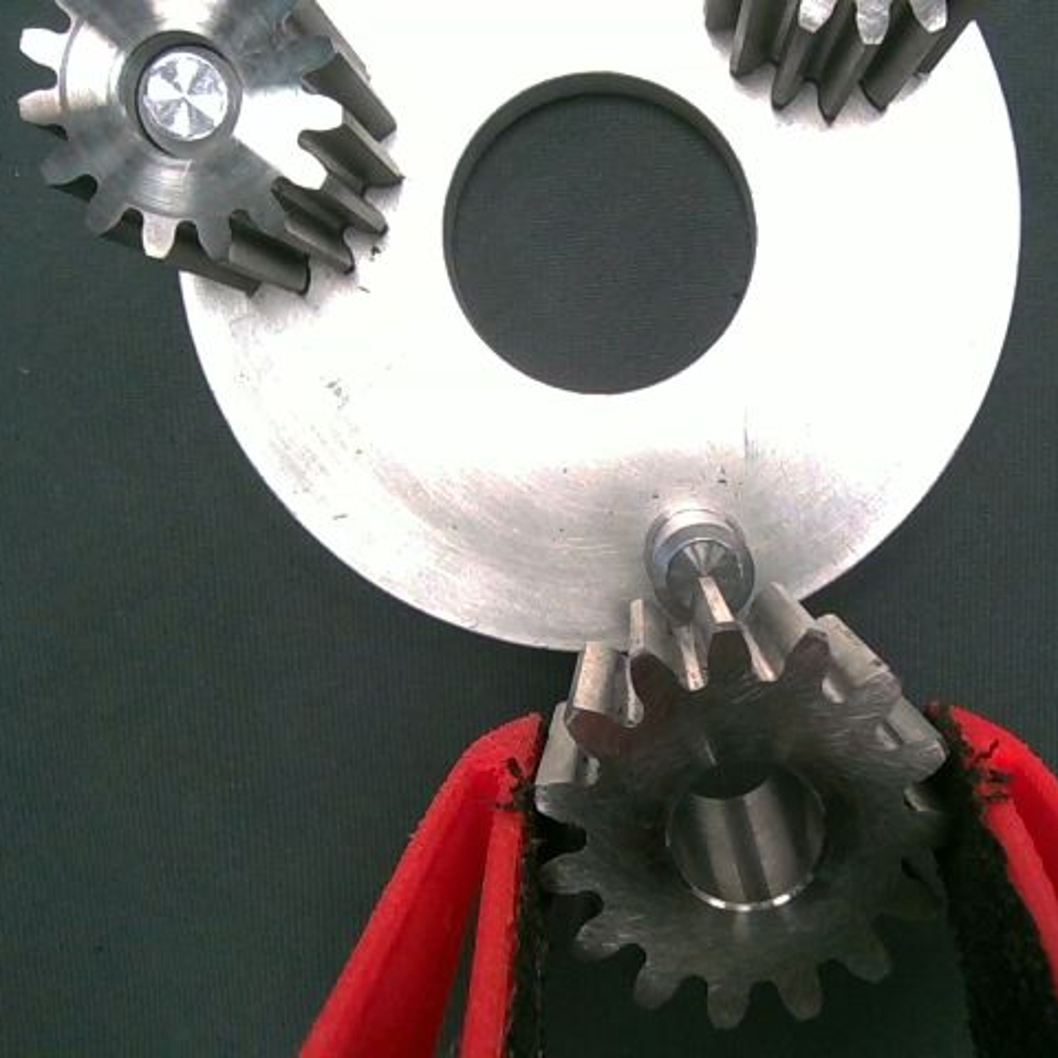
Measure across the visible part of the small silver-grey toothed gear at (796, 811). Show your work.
Real size ≈ 4.0 cm
Edge pixels: (539, 782), (944, 828)
Size in the image = √((944 - 539)² + (828 - 782)²) = 408 px
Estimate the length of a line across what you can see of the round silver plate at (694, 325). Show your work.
Real size ≈ 13.0 cm
Edge pixels: (192, 325), (1006, 325)
Size in the image = 1006 - 192 = 814 px
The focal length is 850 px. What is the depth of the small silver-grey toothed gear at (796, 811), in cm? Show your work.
Distance from the camera = focal length × real size / size in the image = 850 × 4.0 / 408 = 8.3 cm
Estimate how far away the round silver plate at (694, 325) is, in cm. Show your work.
Distance from the camera = focal length × real size / size in the image = 850 × 13.0 / 814 = 13.6 cm
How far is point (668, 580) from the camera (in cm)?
11.5
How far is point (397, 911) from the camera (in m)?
0.07
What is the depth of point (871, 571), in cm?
14.7
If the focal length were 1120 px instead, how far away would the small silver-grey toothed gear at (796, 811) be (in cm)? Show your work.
Distance from the camera = focal length × real size / size in the image = 1120 × 4.0 / 408 = 11.0 cm
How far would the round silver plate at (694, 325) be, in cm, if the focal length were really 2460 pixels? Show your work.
Distance from the camera = focal length × real size / size in the image = 2460 × 13.0 / 814 = 39.3 cm
